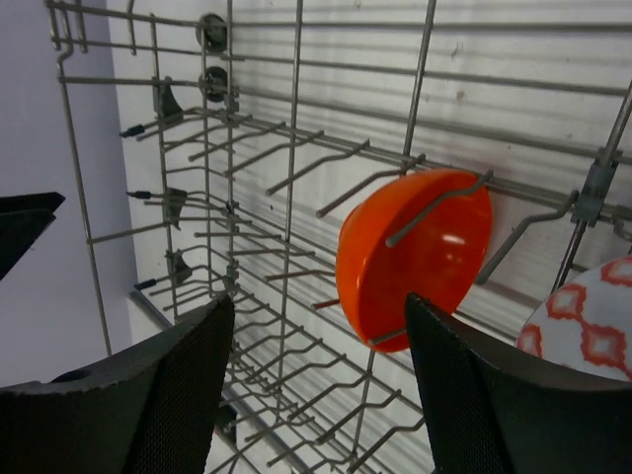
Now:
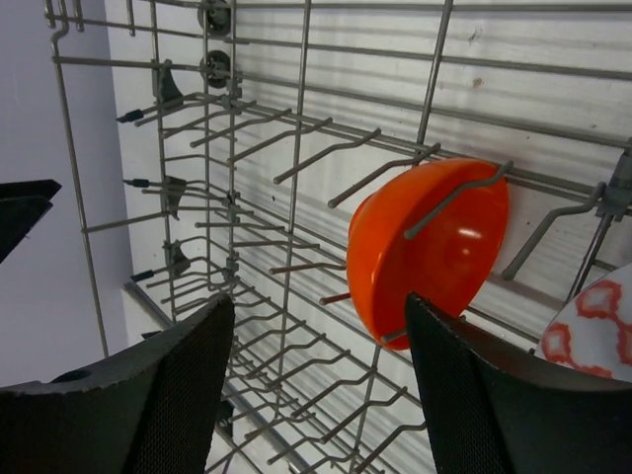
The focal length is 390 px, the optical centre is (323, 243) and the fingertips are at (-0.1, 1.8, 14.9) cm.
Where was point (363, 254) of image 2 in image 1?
[350, 260]
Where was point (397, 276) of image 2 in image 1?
[386, 279]
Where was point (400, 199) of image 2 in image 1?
[384, 208]
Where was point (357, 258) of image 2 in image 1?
[345, 264]
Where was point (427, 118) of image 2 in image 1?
[412, 130]
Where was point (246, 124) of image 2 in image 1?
[243, 137]
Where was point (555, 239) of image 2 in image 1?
[538, 244]
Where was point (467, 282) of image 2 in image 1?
[454, 286]
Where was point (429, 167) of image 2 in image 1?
[412, 177]
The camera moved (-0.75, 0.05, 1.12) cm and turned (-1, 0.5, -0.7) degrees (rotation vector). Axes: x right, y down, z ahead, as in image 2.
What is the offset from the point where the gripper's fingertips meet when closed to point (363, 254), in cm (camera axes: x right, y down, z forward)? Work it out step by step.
Same point in image 1: (350, 260)
Lens distortion: small
Without the rotation = (350, 260) rotated by (1, -0.5, 0.7) degrees = (346, 253)
Shift in x = 346 - 363 = -17 px
Pixels from centre = 346 - 323 = 23 px
Depth = (focal length * move right - pixels from centre * move ahead) / shift = (390 * (-0.75) - 23 * 1.12) / (-17) = (-292.5 - 25.76) / (-17) = -318.26 / (-17) = 18.7 cm
Right of the camera = (x - centre x) * depth / focal length = (363 - 323) * 18.7 / 390 = 1.9 cm
Down from the camera = (y - centre y) * depth / focal length = (254 - 243) * 18.7 / 390 = 0.5 cm
Offset = (right, down, depth) - fingertips = (1.9, 0.5, 18.7) - (-0.1, 1.8, 14.9) = (2.0, -1.3, 3.8) cm
Between the fingers? no
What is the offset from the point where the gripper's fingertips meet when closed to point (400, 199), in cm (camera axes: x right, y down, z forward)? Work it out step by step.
Same point in image 1: (384, 208)
Lens distortion: small
Without the rotation = (384, 208) rotated by (1, -0.5, 0.7) degrees = (381, 202)
Shift in x = 381 - 400 = -19 px
Pixels from centre = 381 - 323 = 58 px
Depth = (focal length * move right - pixels from centre * move ahead) / shift = (390 * (-0.75) - 58 * 1.12) / (-19) = (-292.5 - 64.96) / (-19) = -357.46 / (-19) = 18.8 cm
Right of the camera = (x - centre x) * depth / focal length = (400 - 323) * 18.8 / 390 = 3.7 cm
Down from the camera = (y - centre y) * depth / focal length = (199 - 243) * 18.8 / 390 = -2.1 cm
Offset = (right, down, depth) - fingertips = (3.7, -2.1, 18.8) - (-0.1, 1.8, 14.9) = (3.8, -3.9, 3.9) cm
Between the fingers? no
